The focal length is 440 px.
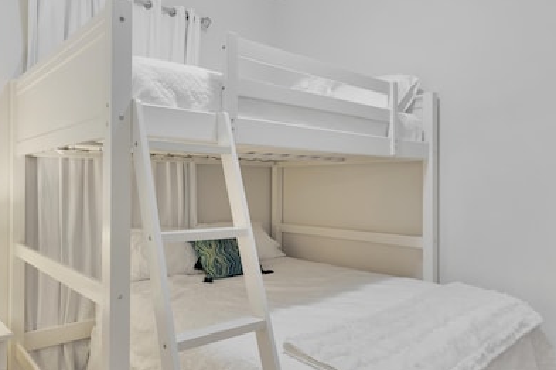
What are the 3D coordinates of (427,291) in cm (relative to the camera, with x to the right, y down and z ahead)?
(74, 53, 215)

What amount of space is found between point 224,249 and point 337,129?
1087mm

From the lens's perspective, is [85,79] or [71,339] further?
[71,339]

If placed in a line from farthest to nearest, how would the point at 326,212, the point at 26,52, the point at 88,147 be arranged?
1. the point at 326,212
2. the point at 26,52
3. the point at 88,147

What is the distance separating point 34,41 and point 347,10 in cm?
204

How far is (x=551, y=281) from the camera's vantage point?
2.19 metres

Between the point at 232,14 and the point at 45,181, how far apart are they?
6.23ft

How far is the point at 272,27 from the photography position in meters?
3.74

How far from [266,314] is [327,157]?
155 cm

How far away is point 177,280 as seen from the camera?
2.48m

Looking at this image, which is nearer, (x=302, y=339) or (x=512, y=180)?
(x=302, y=339)

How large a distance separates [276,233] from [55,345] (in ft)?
5.81

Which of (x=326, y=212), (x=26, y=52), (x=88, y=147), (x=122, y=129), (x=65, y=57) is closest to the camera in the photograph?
(x=122, y=129)

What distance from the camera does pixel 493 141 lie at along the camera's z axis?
7.91 feet

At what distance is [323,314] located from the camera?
186 centimetres

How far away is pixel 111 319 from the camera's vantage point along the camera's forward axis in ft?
4.03

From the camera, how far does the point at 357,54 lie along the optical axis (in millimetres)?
3125

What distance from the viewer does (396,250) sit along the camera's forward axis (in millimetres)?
2837

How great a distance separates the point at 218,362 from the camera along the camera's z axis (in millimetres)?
1452

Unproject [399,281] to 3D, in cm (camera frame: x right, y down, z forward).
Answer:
(69, 55, 246)

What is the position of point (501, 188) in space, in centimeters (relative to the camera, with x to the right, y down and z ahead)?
(121, 2, 238)

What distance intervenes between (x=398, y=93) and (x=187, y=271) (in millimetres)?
1605

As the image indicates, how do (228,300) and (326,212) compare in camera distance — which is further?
(326,212)
